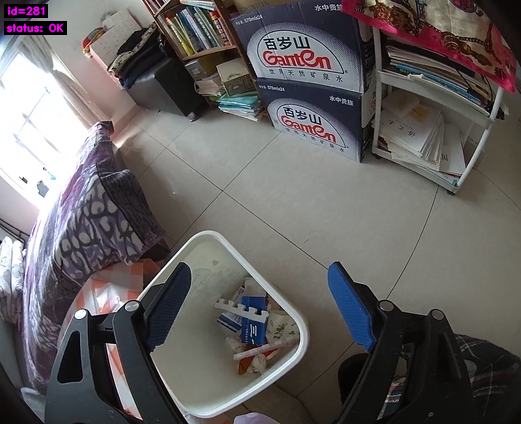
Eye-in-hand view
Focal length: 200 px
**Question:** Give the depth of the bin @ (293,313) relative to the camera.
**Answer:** 192 millimetres

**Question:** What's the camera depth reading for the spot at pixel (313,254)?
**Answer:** 480 millimetres

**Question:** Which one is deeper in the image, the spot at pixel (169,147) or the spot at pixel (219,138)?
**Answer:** the spot at pixel (169,147)

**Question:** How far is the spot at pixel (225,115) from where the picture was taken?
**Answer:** 927 millimetres

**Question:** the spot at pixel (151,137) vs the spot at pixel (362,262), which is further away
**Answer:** the spot at pixel (151,137)

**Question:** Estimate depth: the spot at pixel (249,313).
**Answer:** 357 millimetres

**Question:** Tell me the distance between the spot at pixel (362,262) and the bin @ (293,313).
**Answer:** 313 millimetres

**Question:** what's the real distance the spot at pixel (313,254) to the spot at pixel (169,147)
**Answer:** 931 millimetres

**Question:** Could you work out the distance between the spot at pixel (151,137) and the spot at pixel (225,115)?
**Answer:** 641 millimetres

